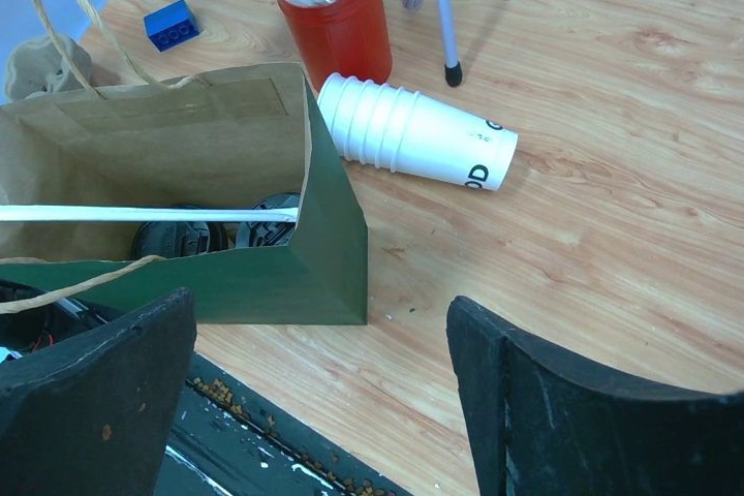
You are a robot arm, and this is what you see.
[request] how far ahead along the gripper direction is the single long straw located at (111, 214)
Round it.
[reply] The single long straw located at (111, 214) lies ahead of the gripper tips, along the gripper axis, by 13 centimetres.
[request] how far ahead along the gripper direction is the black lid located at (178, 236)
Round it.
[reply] The black lid located at (178, 236) lies ahead of the gripper tips, along the gripper axis, by 18 centimetres.
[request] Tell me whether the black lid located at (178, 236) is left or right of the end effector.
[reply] Measured against the claw, the black lid located at (178, 236) lies left.
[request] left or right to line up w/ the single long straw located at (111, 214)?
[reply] The side of the gripper that the single long straw located at (111, 214) is on is the left.
